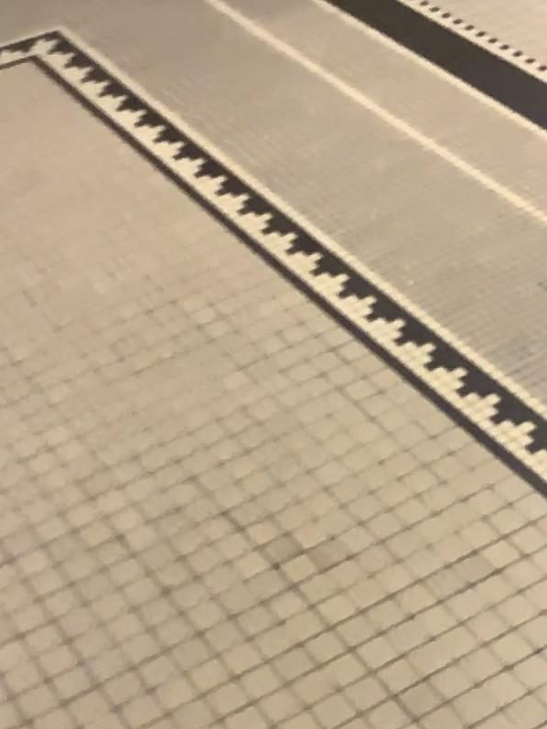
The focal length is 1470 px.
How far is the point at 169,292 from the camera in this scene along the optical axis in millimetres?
2349

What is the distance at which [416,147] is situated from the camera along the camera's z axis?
2.64m

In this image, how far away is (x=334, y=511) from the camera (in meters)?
1.89

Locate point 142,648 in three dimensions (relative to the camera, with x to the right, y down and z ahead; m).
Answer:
(-0.16, 0.34, 1.74)

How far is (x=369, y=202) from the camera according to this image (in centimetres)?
250

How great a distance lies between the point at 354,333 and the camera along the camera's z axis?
7.22 feet

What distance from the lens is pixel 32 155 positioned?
2776mm

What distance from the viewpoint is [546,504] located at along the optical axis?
6.10 feet

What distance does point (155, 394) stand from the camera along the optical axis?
7.01 ft

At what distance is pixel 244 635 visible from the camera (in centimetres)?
174

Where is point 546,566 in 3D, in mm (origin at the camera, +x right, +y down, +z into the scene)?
(334, 247, 1772)
